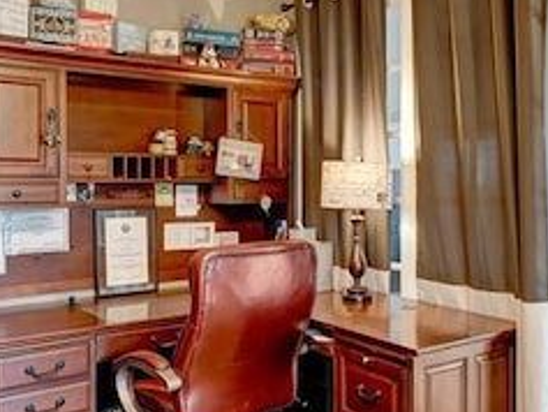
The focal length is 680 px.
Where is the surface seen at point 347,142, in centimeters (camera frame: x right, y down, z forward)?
(39, -32, 342)

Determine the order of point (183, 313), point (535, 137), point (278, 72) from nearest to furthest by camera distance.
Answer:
point (535, 137) < point (183, 313) < point (278, 72)

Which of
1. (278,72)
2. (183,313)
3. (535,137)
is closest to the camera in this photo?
(535,137)

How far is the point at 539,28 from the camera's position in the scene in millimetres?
2433

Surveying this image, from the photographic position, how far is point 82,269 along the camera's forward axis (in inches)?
141

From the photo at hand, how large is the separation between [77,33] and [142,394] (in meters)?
1.67

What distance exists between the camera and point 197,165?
3680mm

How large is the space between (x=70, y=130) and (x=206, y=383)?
1.56 meters

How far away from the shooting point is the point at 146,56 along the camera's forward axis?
3.51 metres

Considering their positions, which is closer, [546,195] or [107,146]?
[546,195]

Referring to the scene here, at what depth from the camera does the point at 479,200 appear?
8.85ft

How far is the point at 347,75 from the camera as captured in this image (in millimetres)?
3411

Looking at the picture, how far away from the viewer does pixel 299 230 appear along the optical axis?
3789 mm

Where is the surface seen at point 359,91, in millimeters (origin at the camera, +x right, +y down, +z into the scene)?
(442, -577, 3373)

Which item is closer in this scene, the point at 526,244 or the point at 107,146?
the point at 526,244

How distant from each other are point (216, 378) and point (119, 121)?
1.59 metres

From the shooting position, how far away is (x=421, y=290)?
10.0ft

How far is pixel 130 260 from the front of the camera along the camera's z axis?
11.9ft

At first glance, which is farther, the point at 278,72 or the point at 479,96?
the point at 278,72

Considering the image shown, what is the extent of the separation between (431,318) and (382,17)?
1471 mm

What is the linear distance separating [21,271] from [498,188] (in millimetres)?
2237

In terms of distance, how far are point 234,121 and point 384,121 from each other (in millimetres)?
842

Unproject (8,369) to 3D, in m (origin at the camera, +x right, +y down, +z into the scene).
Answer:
(-0.97, 0.61, 2.80)
